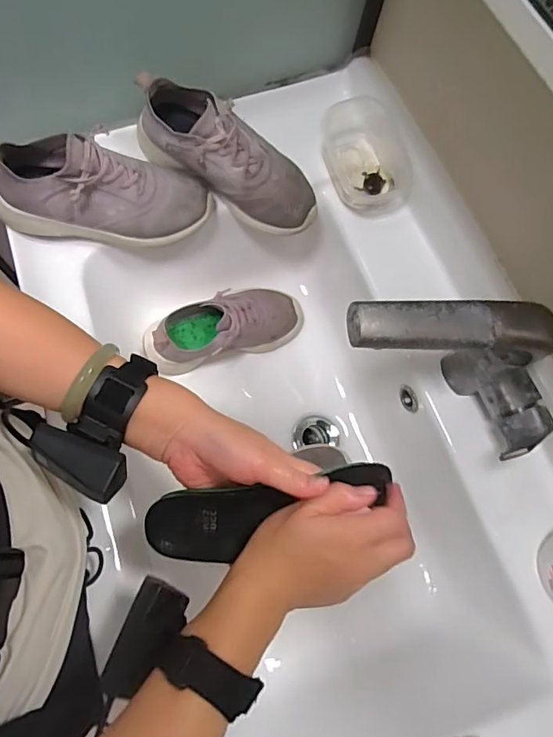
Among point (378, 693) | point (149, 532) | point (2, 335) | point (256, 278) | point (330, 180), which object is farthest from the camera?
point (256, 278)

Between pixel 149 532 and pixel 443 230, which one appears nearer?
pixel 149 532

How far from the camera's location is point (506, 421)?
1.521ft

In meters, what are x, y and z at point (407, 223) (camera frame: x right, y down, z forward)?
(0.156, -0.183, 0.592)

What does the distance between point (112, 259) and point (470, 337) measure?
39.5 centimetres

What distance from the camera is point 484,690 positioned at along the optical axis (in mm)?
488

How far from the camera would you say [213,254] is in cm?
61.5

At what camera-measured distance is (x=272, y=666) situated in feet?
1.772

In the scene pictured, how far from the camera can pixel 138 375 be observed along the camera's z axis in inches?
14.15

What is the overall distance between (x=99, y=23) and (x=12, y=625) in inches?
20.91

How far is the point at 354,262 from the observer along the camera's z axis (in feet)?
2.089

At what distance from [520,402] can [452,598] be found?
0.830ft

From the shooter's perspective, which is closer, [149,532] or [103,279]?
[149,532]

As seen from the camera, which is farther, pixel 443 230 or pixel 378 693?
pixel 443 230

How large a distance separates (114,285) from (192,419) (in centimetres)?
28.6

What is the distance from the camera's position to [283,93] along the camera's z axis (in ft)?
1.945

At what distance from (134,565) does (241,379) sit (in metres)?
0.274

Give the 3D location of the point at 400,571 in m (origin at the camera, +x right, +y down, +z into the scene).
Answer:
(0.141, 0.231, 0.618)

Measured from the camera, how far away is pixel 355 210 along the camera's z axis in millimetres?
589

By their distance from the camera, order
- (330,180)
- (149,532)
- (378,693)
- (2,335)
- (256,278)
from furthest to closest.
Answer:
(256,278)
(330,180)
(378,693)
(149,532)
(2,335)

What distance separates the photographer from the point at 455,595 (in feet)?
1.907

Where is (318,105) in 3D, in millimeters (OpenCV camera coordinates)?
(51, -342, 594)

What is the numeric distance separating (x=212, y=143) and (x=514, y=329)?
32.8 cm
